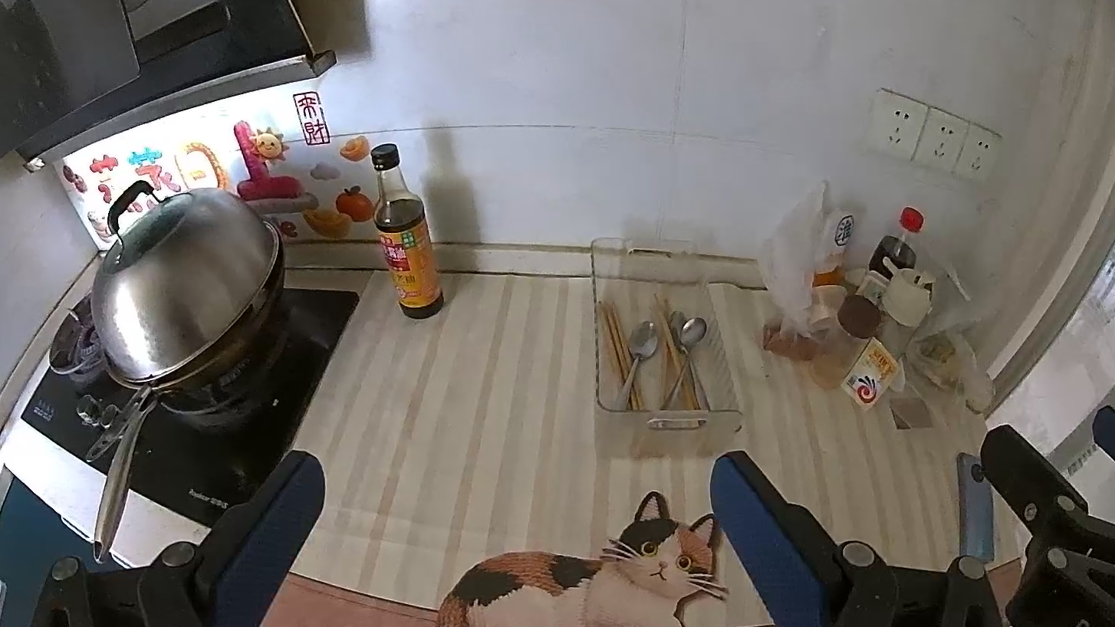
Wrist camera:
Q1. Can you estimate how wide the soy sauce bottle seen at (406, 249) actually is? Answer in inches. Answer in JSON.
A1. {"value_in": 2.3}

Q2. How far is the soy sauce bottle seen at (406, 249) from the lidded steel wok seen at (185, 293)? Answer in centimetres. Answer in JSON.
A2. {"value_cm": 26.0}

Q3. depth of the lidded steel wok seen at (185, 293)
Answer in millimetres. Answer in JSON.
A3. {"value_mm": 400}

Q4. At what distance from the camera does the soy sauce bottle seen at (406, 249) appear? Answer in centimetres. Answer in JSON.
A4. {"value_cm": 54.0}

